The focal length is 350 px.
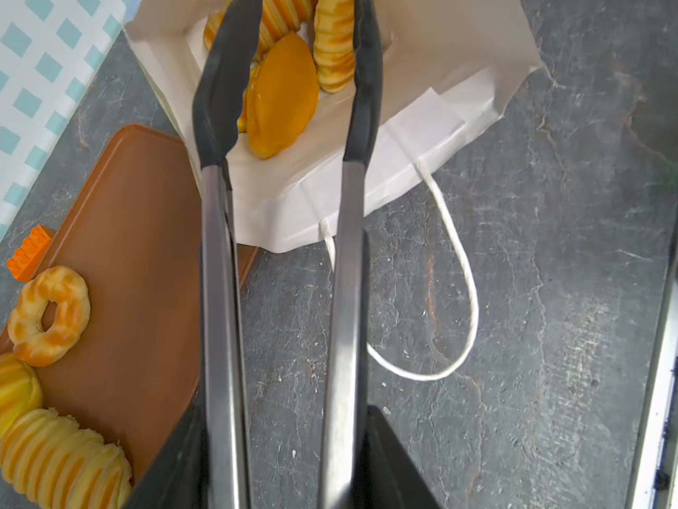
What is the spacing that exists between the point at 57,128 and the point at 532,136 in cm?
64.5

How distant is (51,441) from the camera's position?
0.31m

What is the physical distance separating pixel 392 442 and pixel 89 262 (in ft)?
1.46

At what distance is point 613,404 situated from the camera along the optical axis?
30.1cm

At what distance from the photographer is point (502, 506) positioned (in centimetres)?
29.4

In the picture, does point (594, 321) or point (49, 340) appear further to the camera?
point (49, 340)

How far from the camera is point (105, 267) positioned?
386 mm

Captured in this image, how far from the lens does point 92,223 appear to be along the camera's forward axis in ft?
1.33

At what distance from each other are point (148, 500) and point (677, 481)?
0.36 meters

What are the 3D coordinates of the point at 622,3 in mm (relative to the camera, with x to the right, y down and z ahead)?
(274, -232, 380)

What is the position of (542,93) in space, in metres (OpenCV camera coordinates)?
(0.193, -0.148, 0.368)

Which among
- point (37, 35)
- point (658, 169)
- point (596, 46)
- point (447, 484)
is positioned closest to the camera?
point (447, 484)

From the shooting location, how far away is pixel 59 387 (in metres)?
0.36

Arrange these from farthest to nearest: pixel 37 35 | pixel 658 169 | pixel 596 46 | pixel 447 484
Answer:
pixel 37 35 → pixel 596 46 → pixel 658 169 → pixel 447 484

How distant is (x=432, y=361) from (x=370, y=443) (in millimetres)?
254

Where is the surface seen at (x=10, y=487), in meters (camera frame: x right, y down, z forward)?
(-0.355, 0.236, 0.343)

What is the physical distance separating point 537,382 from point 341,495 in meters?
0.28

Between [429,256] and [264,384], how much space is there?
0.19 m

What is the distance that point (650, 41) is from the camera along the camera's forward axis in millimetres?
366

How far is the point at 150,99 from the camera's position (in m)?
0.45

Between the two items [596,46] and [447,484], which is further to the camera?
[596,46]

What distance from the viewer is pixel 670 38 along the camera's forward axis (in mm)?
364

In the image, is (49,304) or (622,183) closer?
(622,183)
